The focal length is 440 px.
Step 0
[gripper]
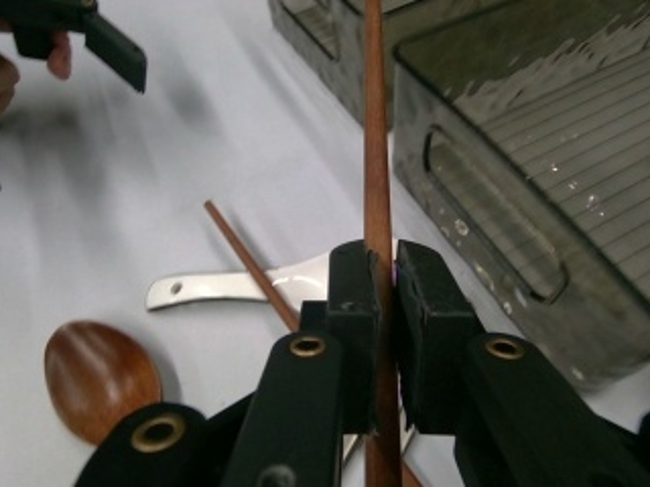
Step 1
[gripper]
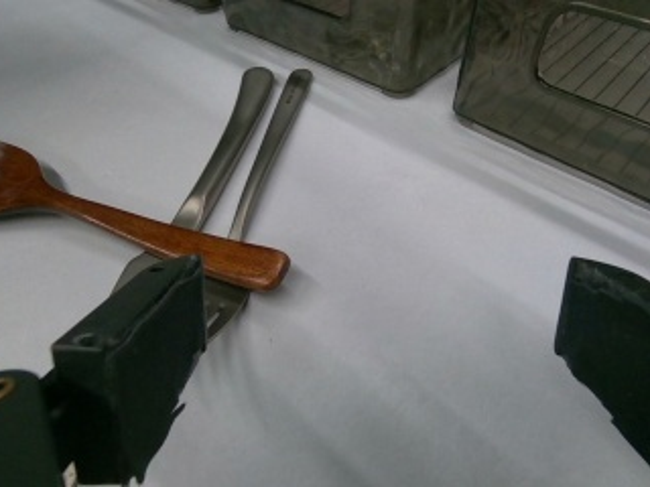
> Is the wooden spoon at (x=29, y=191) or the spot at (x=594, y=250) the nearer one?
Between the wooden spoon at (x=29, y=191) and the spot at (x=594, y=250), the lens is nearest to the spot at (x=594, y=250).
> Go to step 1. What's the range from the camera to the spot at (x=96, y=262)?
The estimated depth of the spot at (x=96, y=262) from the camera is 16.8 centimeters.
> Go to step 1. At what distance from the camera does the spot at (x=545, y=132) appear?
The camera is separated from the spot at (x=545, y=132) by 18.2 centimeters.
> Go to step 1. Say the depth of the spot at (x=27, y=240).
In camera coordinates, the spot at (x=27, y=240) has a depth of 17.9 centimeters.
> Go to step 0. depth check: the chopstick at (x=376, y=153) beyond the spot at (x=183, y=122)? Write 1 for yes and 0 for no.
0
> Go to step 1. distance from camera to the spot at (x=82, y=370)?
The range from the camera to the spot at (x=82, y=370) is 6.2 centimeters.
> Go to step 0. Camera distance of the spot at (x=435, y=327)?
Along the camera's viewing axis, the spot at (x=435, y=327) is 7.1 centimeters out.
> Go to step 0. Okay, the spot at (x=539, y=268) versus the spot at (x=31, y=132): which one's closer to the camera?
Between the spot at (x=31, y=132) and the spot at (x=539, y=268), the nearer to the camera turns out to be the spot at (x=539, y=268).
